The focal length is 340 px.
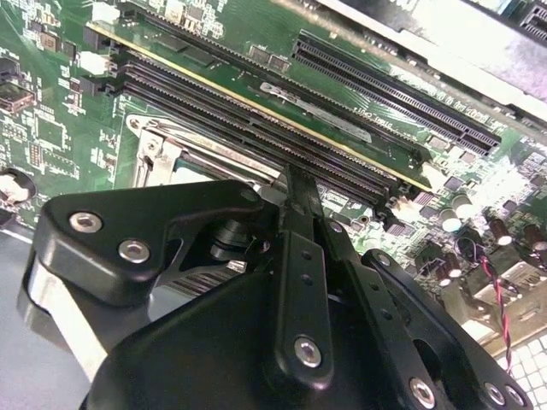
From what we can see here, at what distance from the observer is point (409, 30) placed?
65mm

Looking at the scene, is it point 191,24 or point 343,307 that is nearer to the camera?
point 343,307

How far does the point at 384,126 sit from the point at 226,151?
75 mm

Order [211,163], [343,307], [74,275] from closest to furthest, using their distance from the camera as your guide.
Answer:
[74,275] < [343,307] < [211,163]

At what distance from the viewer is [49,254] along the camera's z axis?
0.07 meters

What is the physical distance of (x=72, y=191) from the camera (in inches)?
8.18

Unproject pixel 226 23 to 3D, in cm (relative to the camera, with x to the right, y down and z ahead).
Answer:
(-1.8, -7.3, 13.6)

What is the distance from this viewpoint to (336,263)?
4.14 inches

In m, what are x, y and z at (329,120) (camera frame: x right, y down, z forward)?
(0.022, -0.033, 0.132)

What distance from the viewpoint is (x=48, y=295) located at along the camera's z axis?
0.07 meters

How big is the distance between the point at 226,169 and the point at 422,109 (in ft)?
0.31

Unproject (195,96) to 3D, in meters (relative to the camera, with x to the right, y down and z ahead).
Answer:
(-0.035, -0.048, 0.153)

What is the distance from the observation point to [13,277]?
0.699 feet

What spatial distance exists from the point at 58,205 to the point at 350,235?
0.15 metres

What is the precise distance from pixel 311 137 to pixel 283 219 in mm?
60

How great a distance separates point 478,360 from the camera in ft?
0.28

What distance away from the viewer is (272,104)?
12.4 centimetres

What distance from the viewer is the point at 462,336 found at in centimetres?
9.4

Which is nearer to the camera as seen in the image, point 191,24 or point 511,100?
point 511,100

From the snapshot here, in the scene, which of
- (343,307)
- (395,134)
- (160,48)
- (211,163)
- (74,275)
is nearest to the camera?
(74,275)

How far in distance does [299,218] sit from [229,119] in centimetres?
6.9

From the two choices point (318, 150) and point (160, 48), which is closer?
point (160, 48)

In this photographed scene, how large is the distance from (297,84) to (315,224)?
2.43 inches
